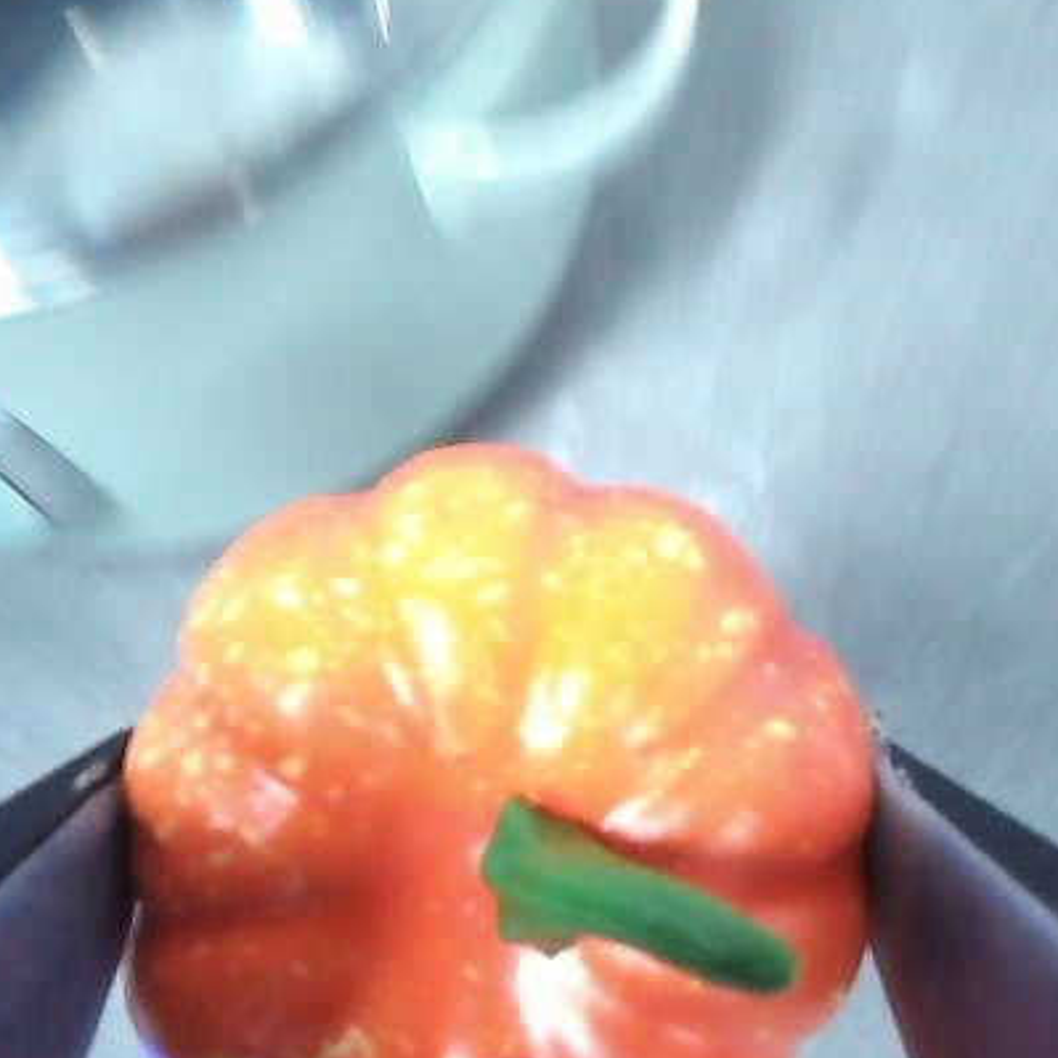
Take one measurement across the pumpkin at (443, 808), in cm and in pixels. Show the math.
True size: about 7.4 cm
Edge pixels: (131, 808), (871, 808)
Size in pixels = 871 - 131 = 740 px
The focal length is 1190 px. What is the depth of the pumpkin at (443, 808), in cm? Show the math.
Distance = focal length * true size / size in pixels = 1190 * 7.4 / 740 = 11.9 cm
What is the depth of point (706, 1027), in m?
0.112
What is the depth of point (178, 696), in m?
0.122
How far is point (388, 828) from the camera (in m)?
0.113
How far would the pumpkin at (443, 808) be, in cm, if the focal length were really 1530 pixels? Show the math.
Distance = focal length * true size / size in pixels = 1530 * 7.4 / 740 = 15.3 cm
